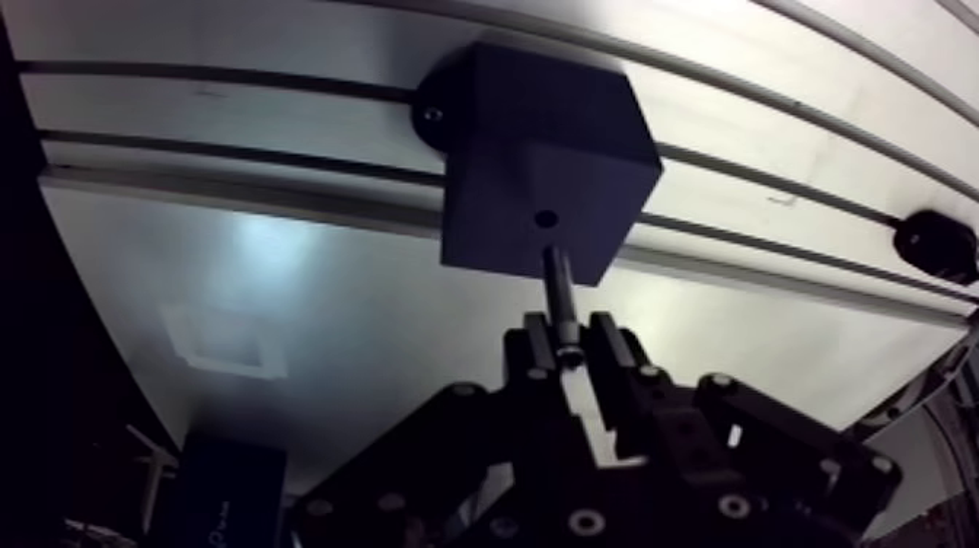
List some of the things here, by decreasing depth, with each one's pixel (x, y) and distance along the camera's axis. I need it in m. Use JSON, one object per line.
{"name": "dark blue box", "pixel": [229, 494], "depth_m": 0.522}
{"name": "black plastic part", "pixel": [941, 247], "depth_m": 0.296}
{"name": "black plastic part", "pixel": [542, 152], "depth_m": 0.198}

